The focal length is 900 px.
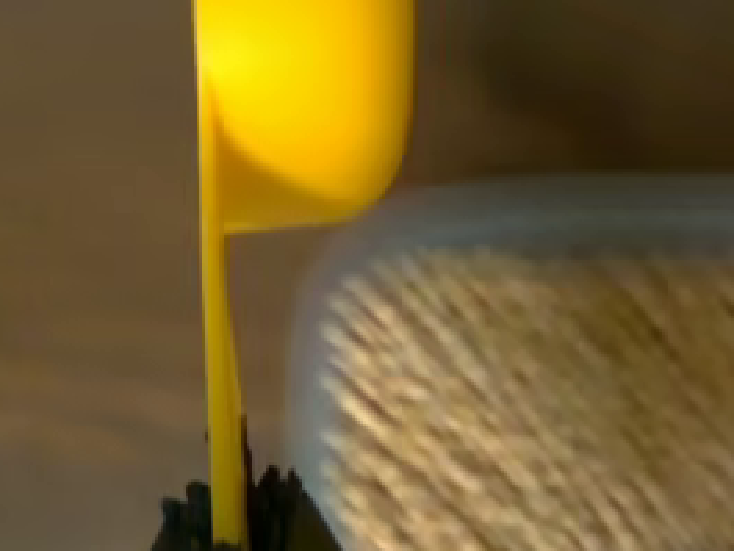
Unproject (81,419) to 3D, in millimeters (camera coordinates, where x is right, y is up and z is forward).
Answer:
(-103, -52, 313)

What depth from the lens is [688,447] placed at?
10.09 inches

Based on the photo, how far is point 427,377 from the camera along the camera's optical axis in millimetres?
252

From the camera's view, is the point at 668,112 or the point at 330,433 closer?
the point at 330,433

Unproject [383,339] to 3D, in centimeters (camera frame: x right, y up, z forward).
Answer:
(0.3, -1.7, 24.9)

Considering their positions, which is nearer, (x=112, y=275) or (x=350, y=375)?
(x=350, y=375)

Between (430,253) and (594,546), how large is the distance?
8.6 centimetres

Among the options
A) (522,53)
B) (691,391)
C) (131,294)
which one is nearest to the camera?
(691,391)

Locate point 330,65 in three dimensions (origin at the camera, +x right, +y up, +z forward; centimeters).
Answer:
(-0.5, 2.7, 11.6)

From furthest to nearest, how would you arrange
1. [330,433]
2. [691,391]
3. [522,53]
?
[522,53], [691,391], [330,433]

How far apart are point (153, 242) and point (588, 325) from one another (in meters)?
0.158

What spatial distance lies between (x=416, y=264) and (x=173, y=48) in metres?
0.165

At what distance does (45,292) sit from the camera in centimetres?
32.8

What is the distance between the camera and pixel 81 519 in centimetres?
30.3

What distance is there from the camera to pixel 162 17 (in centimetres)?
36.1

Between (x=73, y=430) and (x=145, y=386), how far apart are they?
0.031 meters

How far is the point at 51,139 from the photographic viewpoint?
347 millimetres

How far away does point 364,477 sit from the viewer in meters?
0.237

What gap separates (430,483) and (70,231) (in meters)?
0.174

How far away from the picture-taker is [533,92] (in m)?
0.343

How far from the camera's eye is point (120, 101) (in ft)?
1.149

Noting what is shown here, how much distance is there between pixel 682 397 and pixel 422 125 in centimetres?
13.5

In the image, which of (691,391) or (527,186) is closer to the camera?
(691,391)
